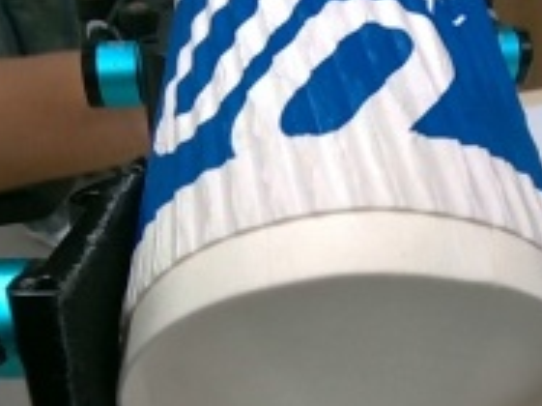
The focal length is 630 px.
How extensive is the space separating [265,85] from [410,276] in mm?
32

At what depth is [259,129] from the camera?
0.076 metres

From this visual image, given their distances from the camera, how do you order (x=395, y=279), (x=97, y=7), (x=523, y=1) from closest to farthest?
(x=395, y=279), (x=97, y=7), (x=523, y=1)

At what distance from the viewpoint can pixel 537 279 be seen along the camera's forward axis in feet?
0.219

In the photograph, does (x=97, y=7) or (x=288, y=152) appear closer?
(x=288, y=152)

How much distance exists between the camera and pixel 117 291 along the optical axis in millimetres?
86

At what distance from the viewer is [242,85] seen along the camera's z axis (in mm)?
82

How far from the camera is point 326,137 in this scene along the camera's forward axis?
72 millimetres

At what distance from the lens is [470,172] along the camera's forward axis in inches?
2.79

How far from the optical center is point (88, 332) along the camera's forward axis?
0.257 feet

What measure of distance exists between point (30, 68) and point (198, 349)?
354mm

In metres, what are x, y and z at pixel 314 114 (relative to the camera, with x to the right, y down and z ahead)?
(0.005, -0.010, 0.075)

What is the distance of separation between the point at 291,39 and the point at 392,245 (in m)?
0.036

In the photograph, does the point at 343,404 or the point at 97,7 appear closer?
the point at 343,404

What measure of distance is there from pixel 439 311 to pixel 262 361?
0.021 meters

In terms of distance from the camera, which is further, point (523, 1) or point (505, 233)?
point (523, 1)

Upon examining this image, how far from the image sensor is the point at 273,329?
6.9cm

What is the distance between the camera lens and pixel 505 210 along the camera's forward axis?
0.228 feet

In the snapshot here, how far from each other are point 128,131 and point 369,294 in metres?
0.340

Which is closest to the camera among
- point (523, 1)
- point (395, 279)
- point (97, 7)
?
point (395, 279)

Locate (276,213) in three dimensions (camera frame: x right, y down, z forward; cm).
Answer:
(0.1, 0.1, 6.7)

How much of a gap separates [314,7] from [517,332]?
51 mm

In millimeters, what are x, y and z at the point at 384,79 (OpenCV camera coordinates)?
(14, -15, 79)
